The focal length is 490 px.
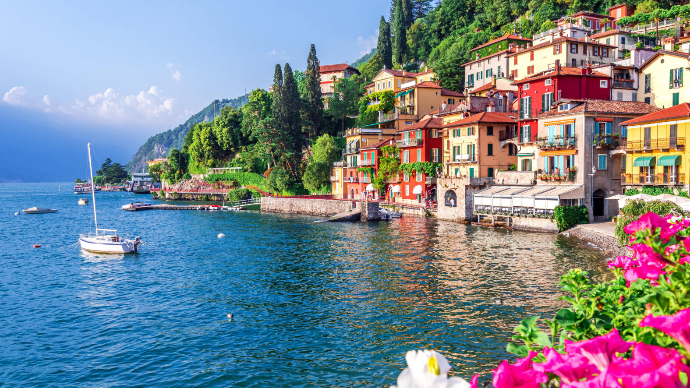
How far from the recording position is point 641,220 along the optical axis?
3.19m

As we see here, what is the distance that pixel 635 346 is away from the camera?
1.92 meters

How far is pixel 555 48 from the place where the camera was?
58.3 m

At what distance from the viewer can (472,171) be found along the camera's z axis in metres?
52.8

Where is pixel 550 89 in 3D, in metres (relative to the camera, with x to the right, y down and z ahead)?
(19.89, -10.09, 47.24)

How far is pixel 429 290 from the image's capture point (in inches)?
917

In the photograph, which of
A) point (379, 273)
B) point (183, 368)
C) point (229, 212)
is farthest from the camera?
point (229, 212)

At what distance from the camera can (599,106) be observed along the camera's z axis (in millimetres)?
42652

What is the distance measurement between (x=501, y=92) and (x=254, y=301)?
4724 cm

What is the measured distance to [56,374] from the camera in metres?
15.8

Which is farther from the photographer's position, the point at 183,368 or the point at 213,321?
the point at 213,321

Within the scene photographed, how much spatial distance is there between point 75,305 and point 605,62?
6014cm

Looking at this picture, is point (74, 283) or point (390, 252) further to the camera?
point (390, 252)

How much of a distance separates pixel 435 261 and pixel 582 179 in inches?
756

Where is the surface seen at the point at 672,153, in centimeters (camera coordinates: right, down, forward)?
(2487, -307, 3666)

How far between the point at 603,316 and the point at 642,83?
5458 centimetres

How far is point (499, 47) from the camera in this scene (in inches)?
2900

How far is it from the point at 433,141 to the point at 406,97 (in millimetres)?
17529

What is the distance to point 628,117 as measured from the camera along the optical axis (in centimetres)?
4201

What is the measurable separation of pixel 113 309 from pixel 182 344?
7.46 metres

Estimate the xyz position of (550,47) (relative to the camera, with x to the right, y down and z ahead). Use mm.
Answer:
(24839, -17694, 58977)

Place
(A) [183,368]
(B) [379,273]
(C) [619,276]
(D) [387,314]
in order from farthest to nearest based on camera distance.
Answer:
(B) [379,273]
(D) [387,314]
(A) [183,368]
(C) [619,276]

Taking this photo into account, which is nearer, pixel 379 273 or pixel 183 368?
pixel 183 368
